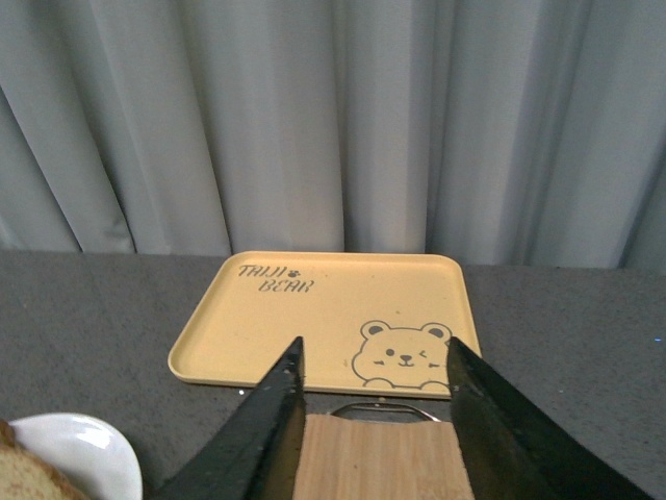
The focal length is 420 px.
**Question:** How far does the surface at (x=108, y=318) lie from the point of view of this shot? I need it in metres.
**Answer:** About 0.501 metres from the camera.

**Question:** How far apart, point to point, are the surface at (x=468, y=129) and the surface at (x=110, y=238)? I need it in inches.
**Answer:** ~20.5 inches

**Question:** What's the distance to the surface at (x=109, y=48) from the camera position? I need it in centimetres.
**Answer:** 43.2 centimetres.

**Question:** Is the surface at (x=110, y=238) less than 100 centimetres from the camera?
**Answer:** Yes

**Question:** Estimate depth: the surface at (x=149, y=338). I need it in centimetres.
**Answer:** 46.5 centimetres.

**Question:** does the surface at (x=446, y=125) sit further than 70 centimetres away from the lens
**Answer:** No

